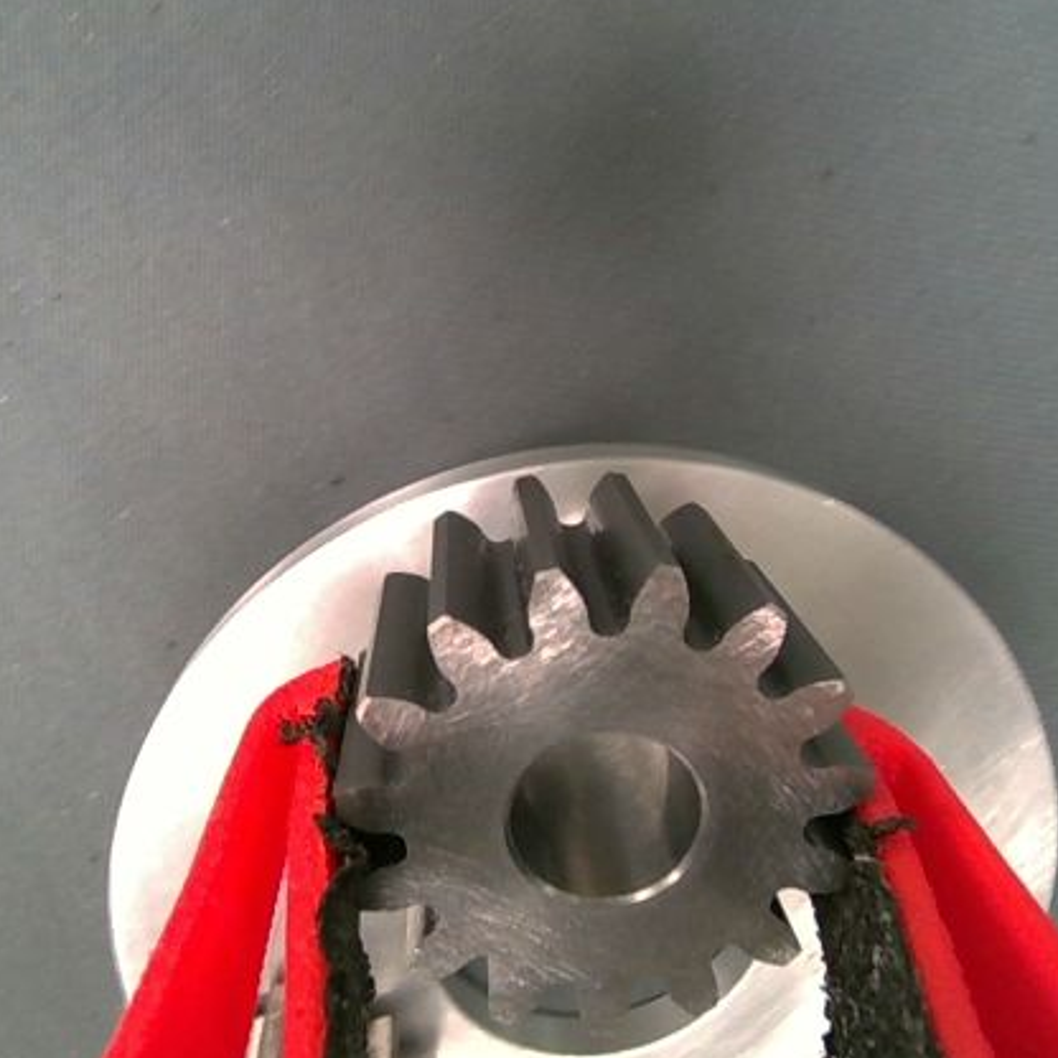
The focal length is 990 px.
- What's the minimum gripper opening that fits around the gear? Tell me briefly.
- Something like 0.037 m.
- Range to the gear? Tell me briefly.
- About 0.083 m.
